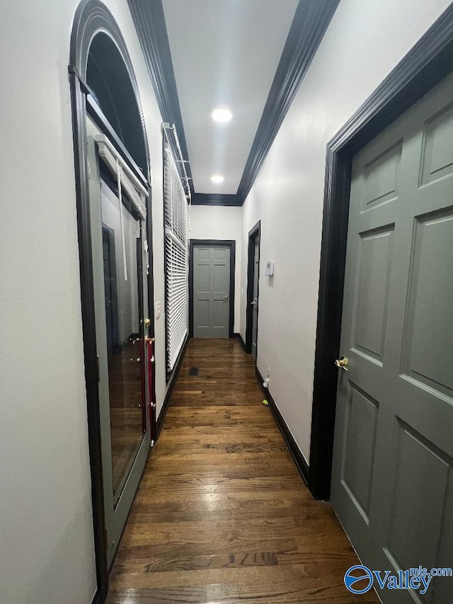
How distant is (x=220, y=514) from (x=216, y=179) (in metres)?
4.26

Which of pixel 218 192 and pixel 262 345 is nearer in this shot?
pixel 262 345

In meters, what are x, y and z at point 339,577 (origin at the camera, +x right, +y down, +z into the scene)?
(0.53, 1.29, 1.05)

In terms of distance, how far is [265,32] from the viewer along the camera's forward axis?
1498 mm

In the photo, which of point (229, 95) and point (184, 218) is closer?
point (229, 95)

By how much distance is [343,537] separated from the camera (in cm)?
121

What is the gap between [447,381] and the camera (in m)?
0.73

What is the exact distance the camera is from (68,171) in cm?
73

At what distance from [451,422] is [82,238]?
1.36 metres

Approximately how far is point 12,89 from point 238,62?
1918 millimetres

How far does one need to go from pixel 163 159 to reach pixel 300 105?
3.94 ft

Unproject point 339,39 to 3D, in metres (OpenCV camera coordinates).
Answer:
(0.59, -1.37, 1.17)

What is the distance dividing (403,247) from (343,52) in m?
1.09

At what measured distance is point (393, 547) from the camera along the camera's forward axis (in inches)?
36.3

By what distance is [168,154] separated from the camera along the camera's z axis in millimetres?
2148

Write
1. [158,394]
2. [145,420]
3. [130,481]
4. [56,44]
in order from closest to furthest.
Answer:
[56,44]
[130,481]
[145,420]
[158,394]

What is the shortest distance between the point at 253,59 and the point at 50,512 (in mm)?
2765

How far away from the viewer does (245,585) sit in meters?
1.01

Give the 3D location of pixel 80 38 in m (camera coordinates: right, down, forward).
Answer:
(-0.51, -0.91, 0.78)

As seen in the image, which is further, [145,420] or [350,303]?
[145,420]

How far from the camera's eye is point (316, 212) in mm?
1444

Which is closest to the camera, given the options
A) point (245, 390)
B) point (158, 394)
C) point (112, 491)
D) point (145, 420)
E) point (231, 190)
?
point (112, 491)

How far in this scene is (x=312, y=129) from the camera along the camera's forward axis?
1.50 m
